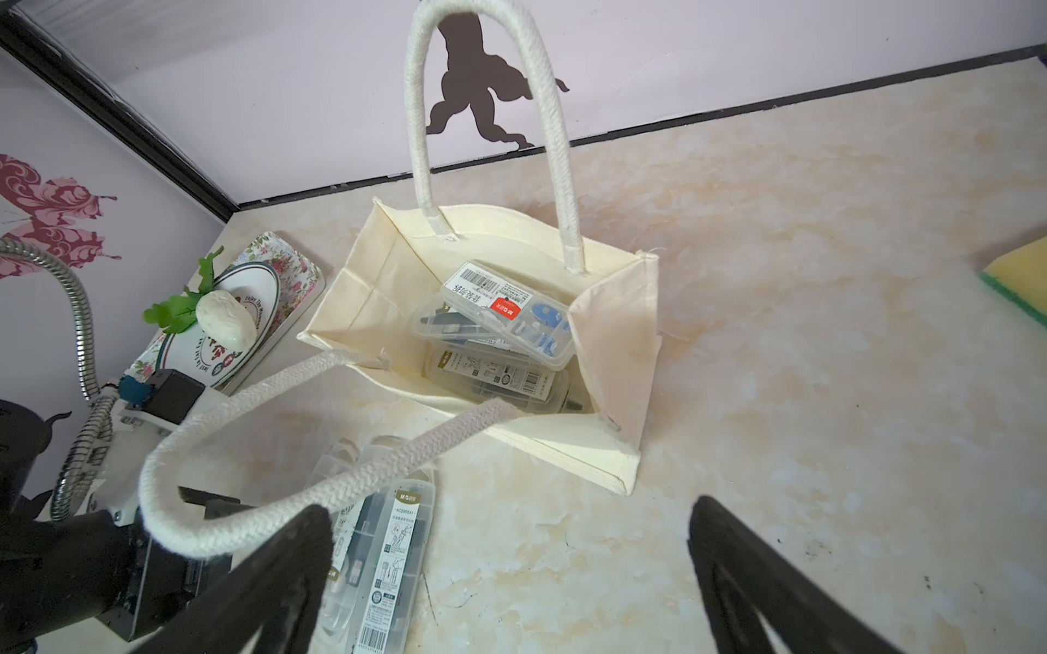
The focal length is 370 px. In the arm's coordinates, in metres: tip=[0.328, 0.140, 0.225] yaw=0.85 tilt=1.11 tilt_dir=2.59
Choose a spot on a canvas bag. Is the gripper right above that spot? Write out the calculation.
Canvas bag: pixel (412, 246)
Where the gripper would land: (610, 570)
Offset right in the picture ≈ -0.126 m
Offset up in the picture ≈ 0.221 m
Picture right, in the arm's axes = (cos(yaw), sin(yaw)) = (cos(0.85), sin(0.85)) = (0.660, 0.751)
Picture up, in the arm's axes = (-sin(yaw), cos(yaw)) = (-0.751, 0.660)
Move = offset right × picture right + offset up × picture up = -0.126 × (0.660, 0.751) + 0.221 × (-0.751, 0.660) = (-0.249, 0.051) m
Target = tip + move = (0.328, 0.140) + (-0.249, 0.051) = (0.079, 0.191) m
Length of the move = √((-0.249)² + 0.051²) = 0.254 m
Lined up (within 0.02 m)? 0.254 ≥ 0.02, so no
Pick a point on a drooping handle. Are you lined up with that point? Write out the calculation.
Drooping handle: pixel (525, 37)
Where the gripper would land: (610, 570)
Offset right in the picture ≈ 0.017 m (as if seen from straight overhead; perspective puts the point's pixel left of the landing spot)
Offset up in the picture ≈ 0.176 m
Picture right, in the arm's axes = (cos(yaw), sin(yaw)) = (cos(0.85), sin(0.85)) = (0.660, 0.751)
Picture up, in the arm's axes = (-sin(yaw), cos(yaw)) = (-0.751, 0.660)
Move = offset right × picture right + offset up × picture up = 0.017 × (0.660, 0.751) + 0.176 × (-0.751, 0.660) = (-0.121, 0.129) m
Target = tip + move = (0.328, 0.140) + (-0.121, 0.129) = (0.207, 0.269) m
Length of the move = √((-0.121)² + 0.129²) = 0.177 m
Lined up (within 0.02 m)? 0.177 ≥ 0.02, so no
